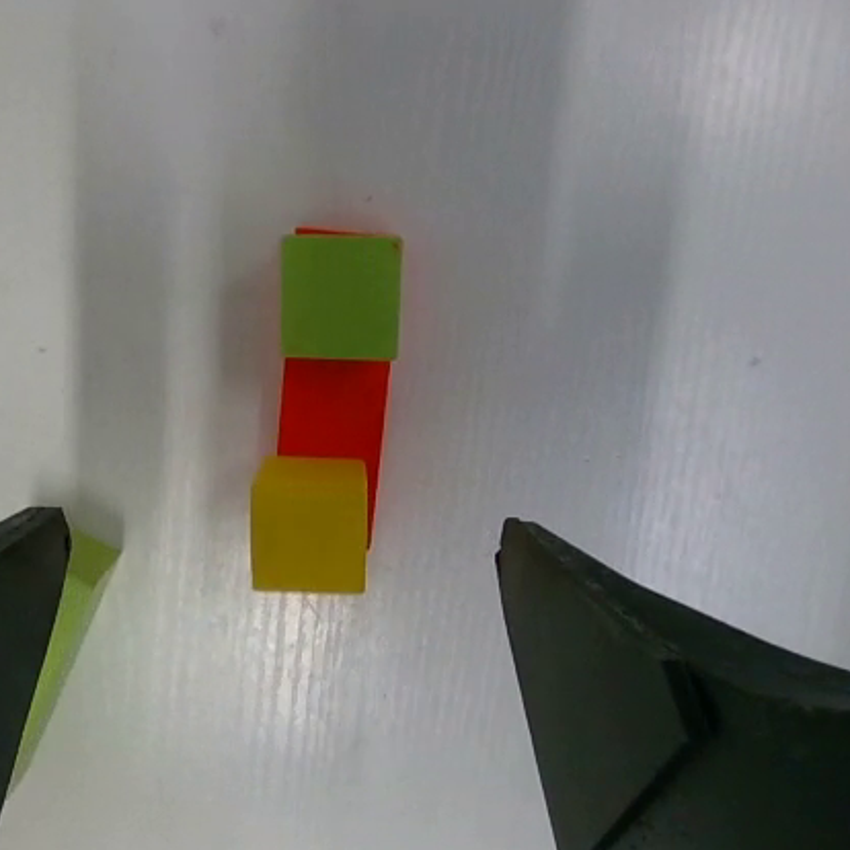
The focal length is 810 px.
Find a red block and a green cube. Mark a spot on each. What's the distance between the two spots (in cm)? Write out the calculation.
Red block: at (335, 399), depth ≈ 19.0 cm
Green cube: at (339, 280), depth ≈ 16.0 cm
Gap across the image ≈ 2.2 cm
Depth gap = 19.0 − 16.0 = 3.0 cm
Straight-line distance = √(gap across the image² + depth gap²) = √(2.2² + 3.0²) = 3.7 cm
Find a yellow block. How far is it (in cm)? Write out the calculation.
Location: (306, 501)
Edge pixels: (251, 524), (366, 524)
Size in pixels = 366 − 251 = 115 px
True size ≈ 2.4 cm
Depth = focal length × true size ÷ size in pixels = 810 × 2.4 ÷ 115 = 16.9 cm
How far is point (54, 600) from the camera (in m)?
0.147
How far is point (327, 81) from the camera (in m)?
0.187
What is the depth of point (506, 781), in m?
0.222
